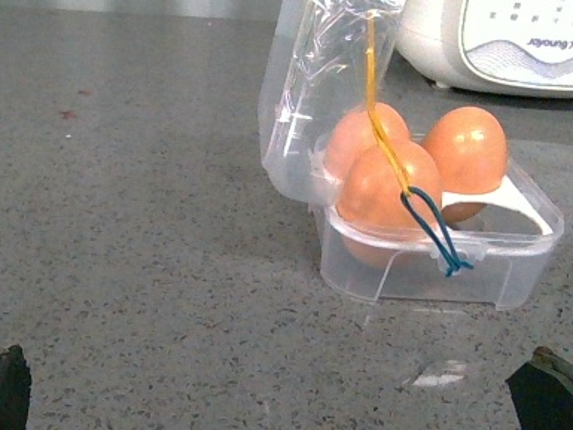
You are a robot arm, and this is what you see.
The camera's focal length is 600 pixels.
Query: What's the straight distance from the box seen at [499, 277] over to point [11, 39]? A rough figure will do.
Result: I'd say 552 mm.
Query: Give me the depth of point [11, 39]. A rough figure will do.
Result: I'd say 601 mm.
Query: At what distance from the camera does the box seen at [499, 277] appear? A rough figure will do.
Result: Its depth is about 257 mm.
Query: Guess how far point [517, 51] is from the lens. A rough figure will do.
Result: It's about 485 mm away.
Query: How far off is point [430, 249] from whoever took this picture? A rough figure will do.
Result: Depth: 241 mm.
